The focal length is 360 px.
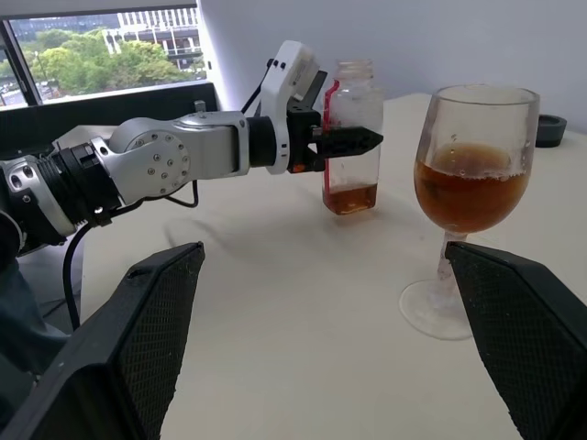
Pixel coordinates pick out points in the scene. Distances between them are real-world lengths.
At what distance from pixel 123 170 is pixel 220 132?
0.09m

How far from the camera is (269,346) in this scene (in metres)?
0.28

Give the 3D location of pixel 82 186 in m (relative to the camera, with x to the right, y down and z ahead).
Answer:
(-0.158, -0.028, 0.278)

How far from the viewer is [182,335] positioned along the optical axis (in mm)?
87

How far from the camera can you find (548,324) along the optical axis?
6.5 centimetres

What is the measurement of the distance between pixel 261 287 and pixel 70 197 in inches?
6.89

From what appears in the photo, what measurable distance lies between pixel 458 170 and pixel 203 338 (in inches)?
8.80

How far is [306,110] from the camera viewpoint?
0.34 m

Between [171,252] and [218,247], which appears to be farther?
[218,247]

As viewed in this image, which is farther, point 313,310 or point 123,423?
point 313,310

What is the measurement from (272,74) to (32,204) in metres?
0.23

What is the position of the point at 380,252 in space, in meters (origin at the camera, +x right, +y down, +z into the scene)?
(0.094, 0.030, 0.365)

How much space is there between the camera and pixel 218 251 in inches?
15.37

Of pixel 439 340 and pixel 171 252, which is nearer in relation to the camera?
pixel 171 252

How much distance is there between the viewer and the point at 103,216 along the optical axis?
297 millimetres

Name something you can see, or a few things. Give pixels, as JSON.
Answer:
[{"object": "thin stem", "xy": [444, 265]}]

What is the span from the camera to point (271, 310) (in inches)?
12.27

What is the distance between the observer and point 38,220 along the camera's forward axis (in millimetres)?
273
